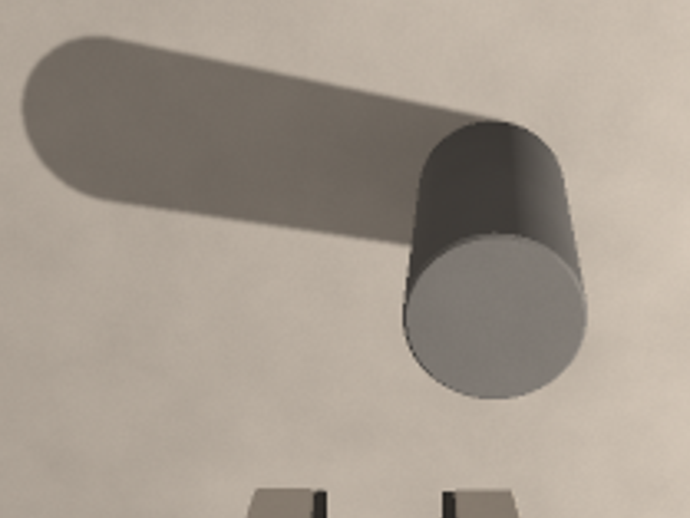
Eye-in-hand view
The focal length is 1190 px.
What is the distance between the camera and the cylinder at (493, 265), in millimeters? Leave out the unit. 224
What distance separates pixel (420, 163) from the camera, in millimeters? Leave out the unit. 294
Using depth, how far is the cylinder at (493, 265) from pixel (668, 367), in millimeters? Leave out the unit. 107
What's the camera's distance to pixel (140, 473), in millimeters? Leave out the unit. 339
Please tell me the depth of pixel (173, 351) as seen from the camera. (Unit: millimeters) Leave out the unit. 322
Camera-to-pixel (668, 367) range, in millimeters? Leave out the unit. 309
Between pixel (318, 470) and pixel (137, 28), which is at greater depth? pixel (318, 470)
